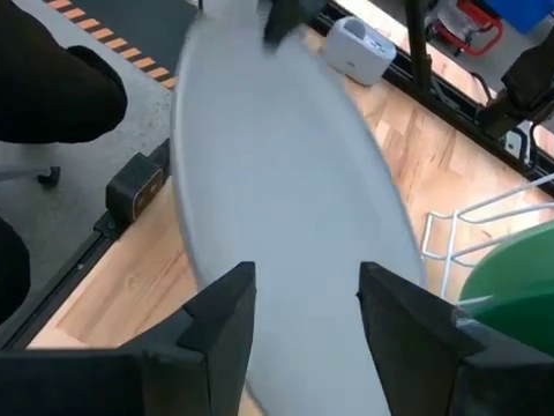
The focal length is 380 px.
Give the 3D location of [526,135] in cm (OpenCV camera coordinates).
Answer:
(42.8, -12.4, 64.1)

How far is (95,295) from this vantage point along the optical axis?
1.020ft

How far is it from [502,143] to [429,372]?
667 mm

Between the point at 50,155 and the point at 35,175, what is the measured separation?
0.278 ft

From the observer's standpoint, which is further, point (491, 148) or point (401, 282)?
point (491, 148)

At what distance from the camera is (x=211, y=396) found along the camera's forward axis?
0.060m

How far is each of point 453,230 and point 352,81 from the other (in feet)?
0.872

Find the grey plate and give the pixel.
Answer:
[283,198]

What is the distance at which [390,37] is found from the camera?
676mm

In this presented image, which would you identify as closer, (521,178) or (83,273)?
(83,273)

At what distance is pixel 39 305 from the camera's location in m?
0.293

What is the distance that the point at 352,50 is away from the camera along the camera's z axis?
542 mm

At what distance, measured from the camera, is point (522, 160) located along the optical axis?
61.9 centimetres

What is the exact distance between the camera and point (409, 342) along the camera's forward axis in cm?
7.6

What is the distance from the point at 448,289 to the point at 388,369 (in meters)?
0.421

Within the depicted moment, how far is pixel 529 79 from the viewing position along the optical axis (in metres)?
0.531

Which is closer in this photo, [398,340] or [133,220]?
[398,340]

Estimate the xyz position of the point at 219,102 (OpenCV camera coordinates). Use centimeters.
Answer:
(-3.1, -5.6, 20.0)
